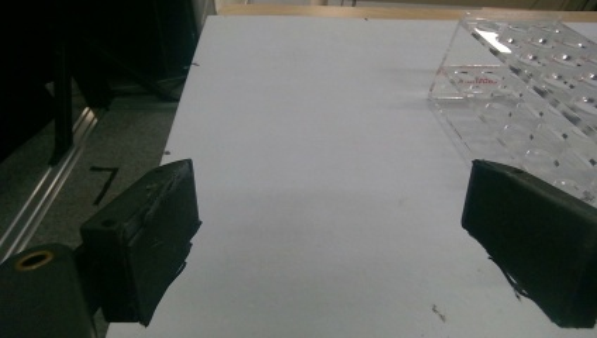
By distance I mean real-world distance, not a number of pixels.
distance the spot at pixel <103, 127> to the spot at pixel <58, 92> - 21 centimeters
the spot at pixel <57, 123> distance from the spot at pixel <294, 28> - 112 centimeters
the spot at pixel <407, 157> depth (from camera) - 22 centimeters
measured distance the spot at pixel <569, 58> to the spot at pixel <407, 157> - 12 centimeters
the spot at pixel <57, 123> depth - 108 centimeters
estimated depth of the spot at pixel <569, 58> - 19 centimeters
camera depth of the spot at pixel <209, 37> - 34 centimeters
